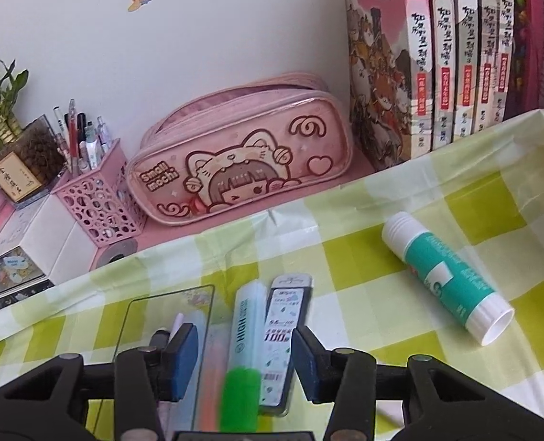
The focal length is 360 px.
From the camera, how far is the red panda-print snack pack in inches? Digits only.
red panda-print snack pack not visible
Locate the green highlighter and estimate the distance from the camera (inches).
(243,363), 8.2 inches
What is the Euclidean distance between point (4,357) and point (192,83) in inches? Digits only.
15.4
